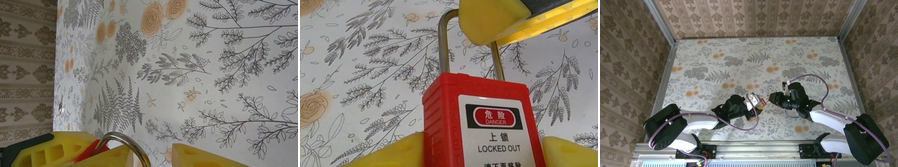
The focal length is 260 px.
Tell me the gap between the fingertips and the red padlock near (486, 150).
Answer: 1.5 centimetres
